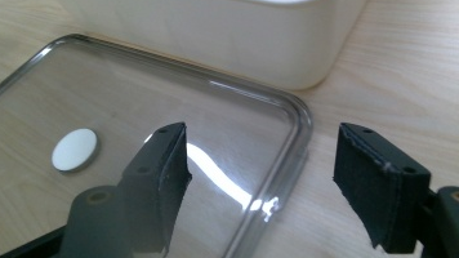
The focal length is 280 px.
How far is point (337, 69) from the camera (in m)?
0.207
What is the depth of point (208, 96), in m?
0.217
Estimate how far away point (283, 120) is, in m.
0.190
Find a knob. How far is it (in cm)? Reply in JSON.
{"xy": [75, 148], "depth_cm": 20.5}
